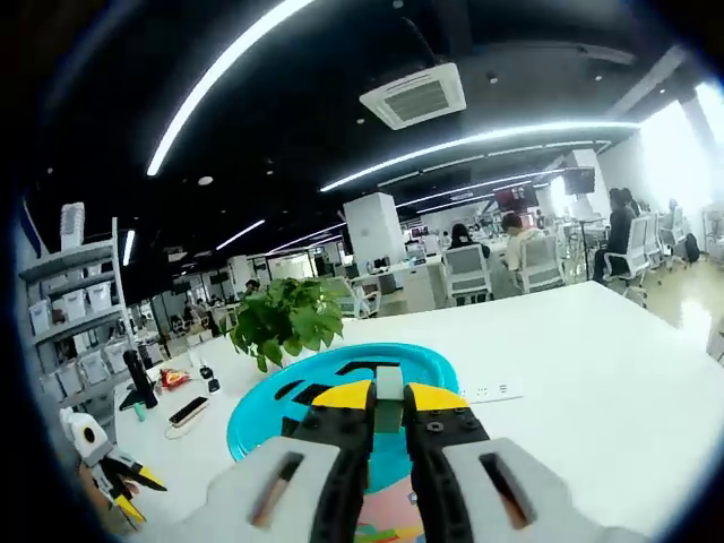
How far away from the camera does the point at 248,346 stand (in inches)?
22.73

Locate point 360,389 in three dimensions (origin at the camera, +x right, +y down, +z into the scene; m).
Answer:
(-0.010, 0.053, 0.101)

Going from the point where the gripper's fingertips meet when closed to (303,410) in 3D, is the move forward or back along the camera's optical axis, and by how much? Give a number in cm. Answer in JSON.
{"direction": "forward", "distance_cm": 4.2}

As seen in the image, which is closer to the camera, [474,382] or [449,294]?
[474,382]

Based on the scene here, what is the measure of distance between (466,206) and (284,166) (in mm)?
4263

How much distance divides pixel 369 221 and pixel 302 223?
1.684 m

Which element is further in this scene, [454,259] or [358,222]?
[358,222]

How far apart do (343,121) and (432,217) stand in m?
3.780

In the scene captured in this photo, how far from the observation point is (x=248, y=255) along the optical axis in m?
5.389

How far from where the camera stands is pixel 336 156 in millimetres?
3172

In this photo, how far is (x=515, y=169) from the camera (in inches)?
193.80

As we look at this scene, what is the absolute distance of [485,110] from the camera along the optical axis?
7.928 ft

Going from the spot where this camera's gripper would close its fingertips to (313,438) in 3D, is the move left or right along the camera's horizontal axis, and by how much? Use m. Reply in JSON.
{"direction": "left", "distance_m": 0.033}

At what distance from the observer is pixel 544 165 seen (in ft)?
15.509

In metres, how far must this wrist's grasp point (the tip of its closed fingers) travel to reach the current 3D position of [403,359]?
0.106

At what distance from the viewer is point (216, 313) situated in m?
5.263

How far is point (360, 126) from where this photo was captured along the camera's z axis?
98.72 inches

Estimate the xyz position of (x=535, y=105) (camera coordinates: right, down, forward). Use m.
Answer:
(2.193, -2.432, 2.186)

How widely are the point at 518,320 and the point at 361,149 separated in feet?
10.785

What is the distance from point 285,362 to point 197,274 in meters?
6.706

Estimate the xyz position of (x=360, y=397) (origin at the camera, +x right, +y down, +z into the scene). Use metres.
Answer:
(-0.009, 0.052, 0.092)

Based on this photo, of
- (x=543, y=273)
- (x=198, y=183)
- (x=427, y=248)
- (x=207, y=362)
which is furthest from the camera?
(x=427, y=248)

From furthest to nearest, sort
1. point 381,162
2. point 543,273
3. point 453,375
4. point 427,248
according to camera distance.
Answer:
point 427,248 > point 381,162 > point 543,273 > point 453,375

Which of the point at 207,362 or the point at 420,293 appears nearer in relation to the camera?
the point at 207,362

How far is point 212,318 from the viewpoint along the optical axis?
5151 mm

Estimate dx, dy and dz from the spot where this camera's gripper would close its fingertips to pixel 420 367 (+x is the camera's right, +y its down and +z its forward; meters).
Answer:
(0.024, 0.027, 0.076)

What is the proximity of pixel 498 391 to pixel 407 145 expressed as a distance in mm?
3658
